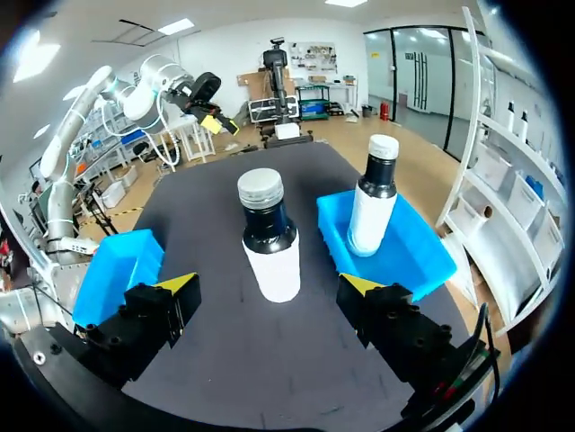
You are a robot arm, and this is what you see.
Q: From the camera, how far is the point at [371, 64]?
A: 3.07 m.
Q: Tell me the distance from the camera to the table bottle seen at [270, 239].
A: 0.19 m.
Q: which one closer to camera, the point at [127, 221] or the point at [262, 285]?
A: The point at [262, 285].
Q: Estimate depth: the point at [280, 73].
A: 1.90 m.
Q: What is the distance between the camera and the point at [242, 279]?
A: 0.31 m.
